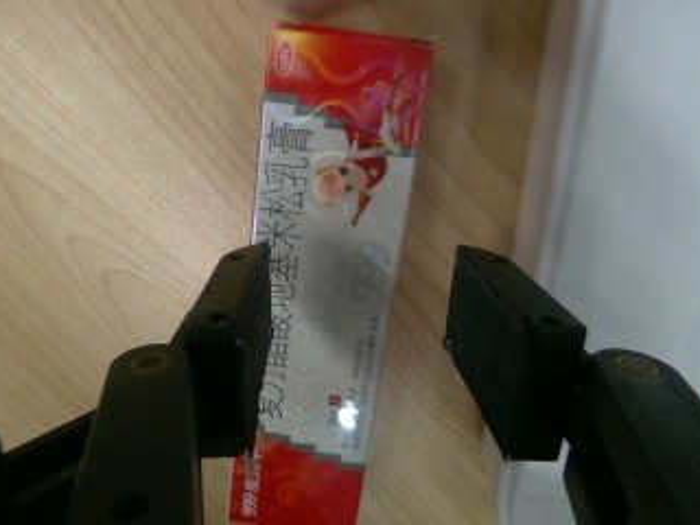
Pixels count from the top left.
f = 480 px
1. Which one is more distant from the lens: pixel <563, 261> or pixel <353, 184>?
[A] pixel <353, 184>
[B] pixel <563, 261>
[B] pixel <563, 261>
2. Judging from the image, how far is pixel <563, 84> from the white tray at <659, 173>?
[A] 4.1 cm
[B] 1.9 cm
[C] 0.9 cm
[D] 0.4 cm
[A] 4.1 cm
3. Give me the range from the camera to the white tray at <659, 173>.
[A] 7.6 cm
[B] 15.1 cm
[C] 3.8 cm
[B] 15.1 cm
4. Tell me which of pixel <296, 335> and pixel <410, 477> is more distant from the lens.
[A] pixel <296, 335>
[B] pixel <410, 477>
[B] pixel <410, 477>
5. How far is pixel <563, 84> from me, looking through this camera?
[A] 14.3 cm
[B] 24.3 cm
[A] 14.3 cm
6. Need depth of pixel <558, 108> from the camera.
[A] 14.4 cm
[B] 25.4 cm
[A] 14.4 cm
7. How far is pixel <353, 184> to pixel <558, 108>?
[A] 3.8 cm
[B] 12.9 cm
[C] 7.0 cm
[C] 7.0 cm
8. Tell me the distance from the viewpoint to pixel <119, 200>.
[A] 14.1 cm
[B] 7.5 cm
[A] 14.1 cm
